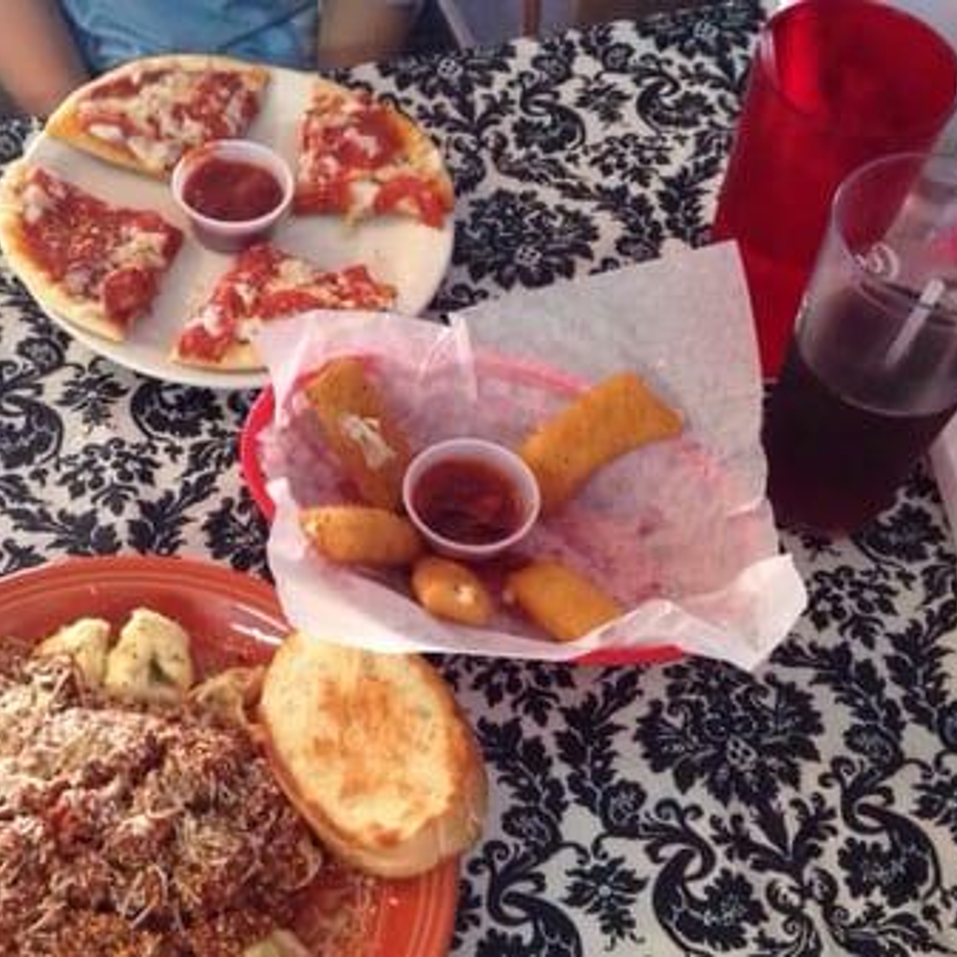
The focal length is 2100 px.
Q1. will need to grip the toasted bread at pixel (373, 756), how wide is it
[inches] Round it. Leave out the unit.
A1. 3

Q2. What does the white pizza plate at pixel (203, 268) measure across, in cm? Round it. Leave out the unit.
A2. 21

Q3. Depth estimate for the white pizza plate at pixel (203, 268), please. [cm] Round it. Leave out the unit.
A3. 108

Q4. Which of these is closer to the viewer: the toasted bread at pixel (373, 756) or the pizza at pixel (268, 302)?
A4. toasted bread

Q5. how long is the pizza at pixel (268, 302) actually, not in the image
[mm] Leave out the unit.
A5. 102

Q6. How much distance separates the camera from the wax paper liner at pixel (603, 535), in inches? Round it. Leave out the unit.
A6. 38

